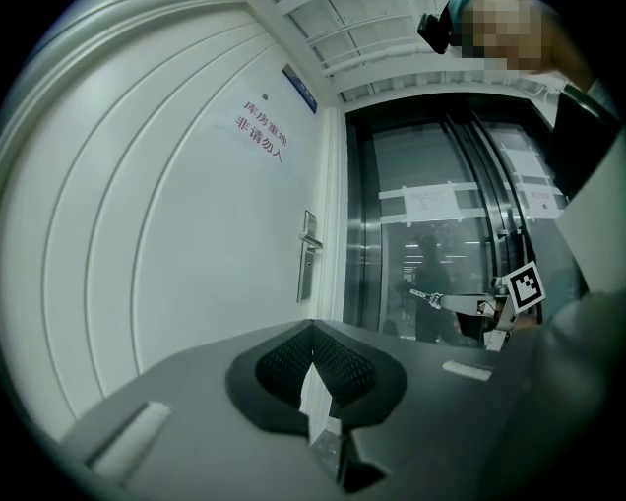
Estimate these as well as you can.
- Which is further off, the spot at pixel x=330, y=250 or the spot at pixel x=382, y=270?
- The spot at pixel x=382, y=270
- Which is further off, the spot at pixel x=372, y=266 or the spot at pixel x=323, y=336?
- The spot at pixel x=372, y=266
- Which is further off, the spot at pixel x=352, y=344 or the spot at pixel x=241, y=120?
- The spot at pixel x=241, y=120
